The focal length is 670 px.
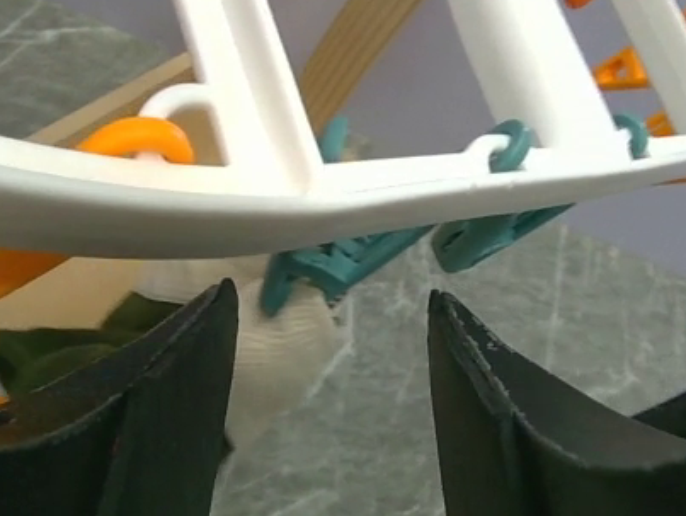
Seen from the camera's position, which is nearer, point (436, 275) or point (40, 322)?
point (40, 322)

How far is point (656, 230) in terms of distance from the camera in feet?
2.870

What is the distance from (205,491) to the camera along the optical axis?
123 millimetres

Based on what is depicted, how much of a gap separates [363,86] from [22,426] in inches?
26.30

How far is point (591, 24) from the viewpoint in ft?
2.019

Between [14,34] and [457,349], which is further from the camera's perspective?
[14,34]

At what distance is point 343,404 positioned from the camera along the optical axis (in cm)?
58.7

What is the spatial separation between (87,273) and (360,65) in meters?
0.275

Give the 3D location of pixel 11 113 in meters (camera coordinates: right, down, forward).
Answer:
(-0.278, -0.122, 0.557)

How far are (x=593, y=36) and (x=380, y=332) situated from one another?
0.352 metres

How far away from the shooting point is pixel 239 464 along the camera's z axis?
0.520 m

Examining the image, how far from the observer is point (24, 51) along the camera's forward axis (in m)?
0.590

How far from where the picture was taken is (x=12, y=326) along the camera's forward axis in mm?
475

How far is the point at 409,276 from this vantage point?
0.693m

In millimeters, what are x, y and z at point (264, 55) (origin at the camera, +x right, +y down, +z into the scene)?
(-17, -44, 142)

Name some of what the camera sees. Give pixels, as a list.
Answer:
- teal clip [336,266]
- white hanger [72,200]

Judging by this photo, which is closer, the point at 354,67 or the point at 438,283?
the point at 354,67

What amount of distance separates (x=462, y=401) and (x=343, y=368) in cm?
50.8
